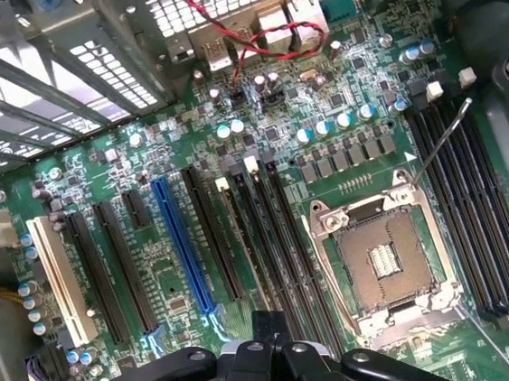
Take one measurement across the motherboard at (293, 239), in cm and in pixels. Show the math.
Real span ~ 31.7 cm
Edges: (35, 333), (502, 164)
Apparent span = sqrt((502 - 35)**2 + (333 - 164)**2) = 497 px
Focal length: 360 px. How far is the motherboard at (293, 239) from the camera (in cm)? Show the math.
Depth = focal length * real span / apparent span = 360 * 31.7 / 497 = 23.0 cm
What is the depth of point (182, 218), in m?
0.232
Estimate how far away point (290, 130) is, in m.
0.226
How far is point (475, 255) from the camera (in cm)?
22.3
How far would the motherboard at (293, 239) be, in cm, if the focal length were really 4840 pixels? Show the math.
Depth = focal length * real span / apparent span = 4840 * 31.7 / 497 = 308.7 cm
